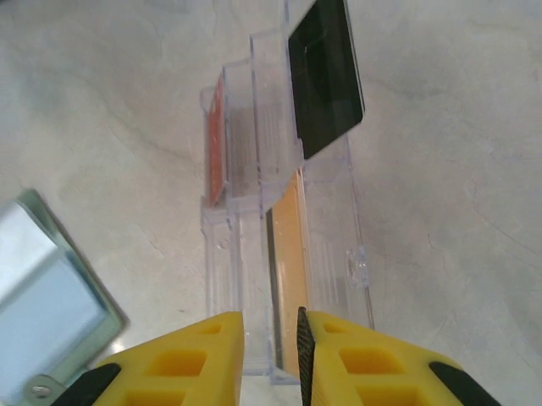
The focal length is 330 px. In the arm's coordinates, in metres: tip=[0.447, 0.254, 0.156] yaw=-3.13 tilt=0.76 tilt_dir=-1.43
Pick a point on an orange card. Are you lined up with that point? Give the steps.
Orange card: pixel (292, 255)
Spot straight below the gripper: (289, 319)
Error right in the picture ≈ 0.002 m
Error up in the picture ≈ 0.029 m
Picture right, in the arm's axes = (cos(yaw), sin(yaw)) = (cos(-3.13), sin(-3.13)) = (-1.000, -0.012)
Picture up, in the arm's axes = (-sin(yaw), cos(yaw)) = (0.012, -1.000)
Move = error right · picture right + error up · picture up = 0.002 · (-1.000, -0.012) + 0.029 · (0.012, -1.000) = (-0.002, -0.029) m
Goal = tip + move = (0.447, 0.254) + (-0.002, -0.029) = (0.445, 0.225) m
Distance to move = √((-0.002)² + (-0.029)²) = 0.029 m
Lined up (within 0.02 m)? 0.029 ≥ 0.02, so no
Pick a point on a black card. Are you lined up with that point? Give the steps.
Black card: pixel (326, 76)
Spot straight below the gripper: (289, 319)
Error right in the picture ≈ 0.023 m
Error up in the picture ≈ 0.113 m
Picture right, in the arm's axes = (cos(yaw), sin(yaw)) = (cos(-3.13), sin(-3.13)) = (-1.000, -0.012)
Picture up, in the arm's axes = (-sin(yaw), cos(yaw)) = (0.012, -1.000)
Move = error right · picture right + error up · picture up = 0.023 · (-1.000, -0.012) + 0.113 · (0.012, -1.000) = (-0.022, -0.113) m
Goal = tip + move = (0.447, 0.254) + (-0.022, -0.113) = (0.425, 0.141) m
Distance to move = √((-0.022)² + (-0.113)²) = 0.115 m
Lined up (within 0.02 m)? 0.115 ≥ 0.02, so no
